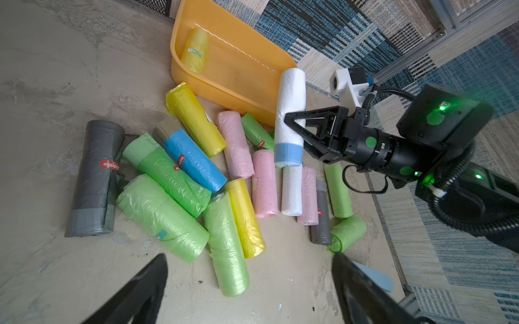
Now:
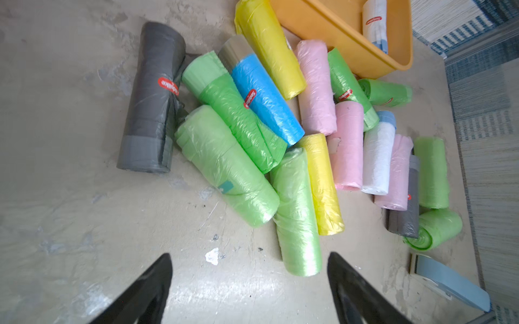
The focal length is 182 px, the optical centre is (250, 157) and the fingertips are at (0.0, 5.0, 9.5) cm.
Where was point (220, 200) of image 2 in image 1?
[161, 246]
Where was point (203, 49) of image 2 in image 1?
[141, 127]
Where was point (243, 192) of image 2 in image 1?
[176, 237]
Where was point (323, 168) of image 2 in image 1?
[244, 204]
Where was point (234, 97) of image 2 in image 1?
[165, 164]
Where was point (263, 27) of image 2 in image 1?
[187, 109]
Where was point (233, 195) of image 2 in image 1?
[167, 241]
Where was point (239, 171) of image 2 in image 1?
[171, 220]
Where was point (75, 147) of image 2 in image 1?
[24, 226]
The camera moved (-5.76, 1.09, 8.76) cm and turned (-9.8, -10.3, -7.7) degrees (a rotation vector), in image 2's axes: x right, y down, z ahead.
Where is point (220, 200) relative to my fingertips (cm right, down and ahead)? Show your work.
In image 1: (161, 246)
Lens distortion: small
Corrected for the turn = (161, 246) rotated by (9.8, 10.3, 7.7) degrees = (195, 197)
Disparity in x = 195 − 220 = -25 px
Pixels from centre = 195 − 250 = -55 px
Depth = (focal length × move right − pixels from centre × move ahead) / disparity = (182 × (-5.76) − (-55) × 8.76) / (-25) = (-1048.32 − (-481.8)) / (-25) = -566.52 / (-25) = 22.7 cm
Right of the camera ≈ -3.8 cm
Down from the camera ≈ 5.0 cm
From the fingertips = (right, down, depth) − fingertips = (-3.8, 5.0, 22.7) − (0.0, 5.0, 9.5) = (-3.8, 0.0, 13.2) cm
Between the fingers? no
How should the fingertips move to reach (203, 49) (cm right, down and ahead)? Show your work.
In image 1: (141, 127)
Lens distortion: small, but non-square pixels can throw off triangulation
Estimated depth ≈ 24.6 cm
Right of the camera ≈ -6.3 cm
Down from the camera ≈ -13.7 cm
From the fingertips = (right, down, depth) − fingertips = (-6.3, -13.7, 24.6) − (0.0, 5.0, 9.5) = (-6.3, -18.7, 15.1) cm
Between the fingers? no
